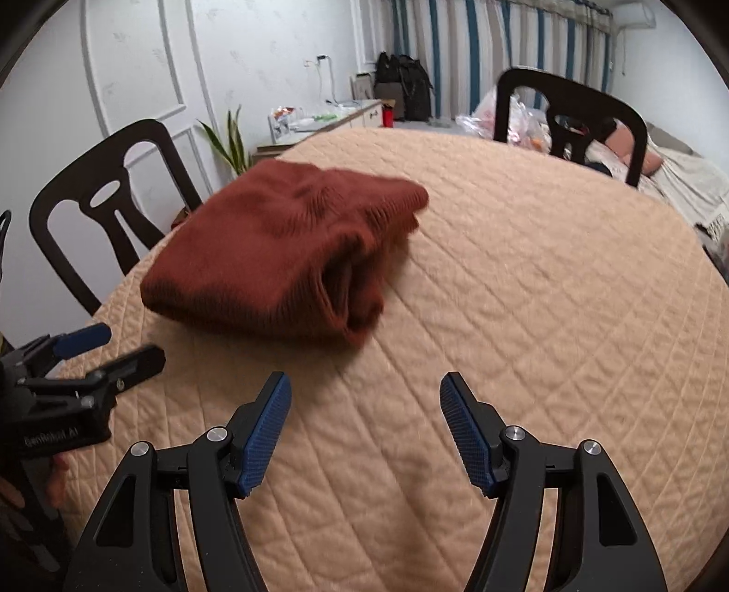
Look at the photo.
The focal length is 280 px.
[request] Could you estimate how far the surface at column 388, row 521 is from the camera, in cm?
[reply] 10.0 cm
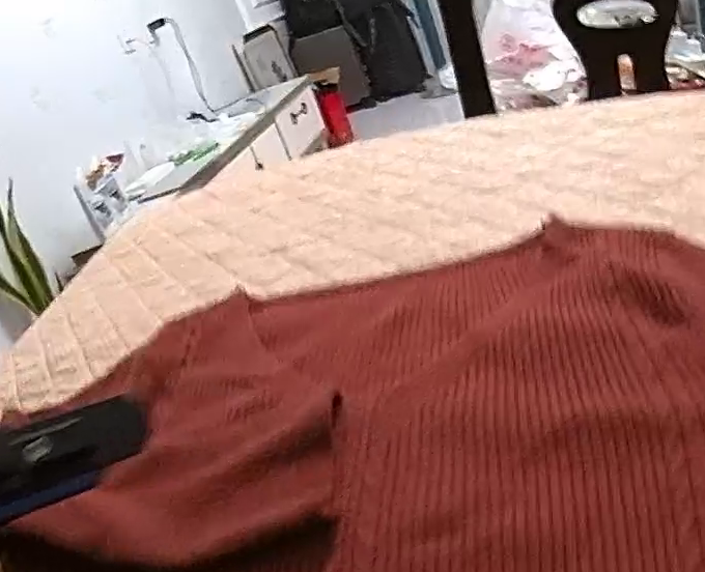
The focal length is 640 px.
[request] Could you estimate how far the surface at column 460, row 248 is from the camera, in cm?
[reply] 36.4 cm
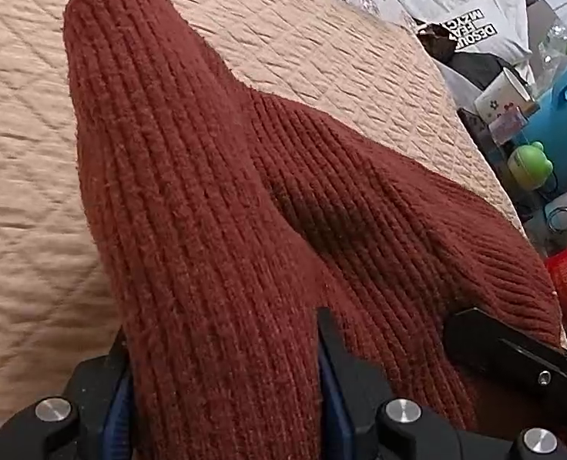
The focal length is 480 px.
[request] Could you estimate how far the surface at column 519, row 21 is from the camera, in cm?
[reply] 162.6 cm
